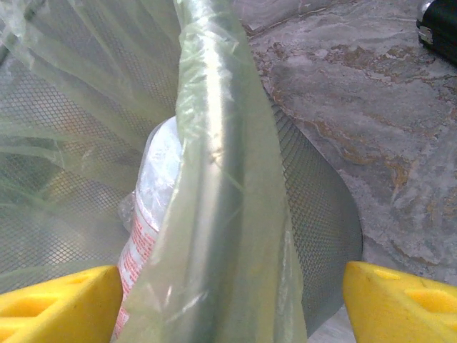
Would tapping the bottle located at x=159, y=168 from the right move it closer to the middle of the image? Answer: no
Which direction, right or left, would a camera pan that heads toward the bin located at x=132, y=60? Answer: left
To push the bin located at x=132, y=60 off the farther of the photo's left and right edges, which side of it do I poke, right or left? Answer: left
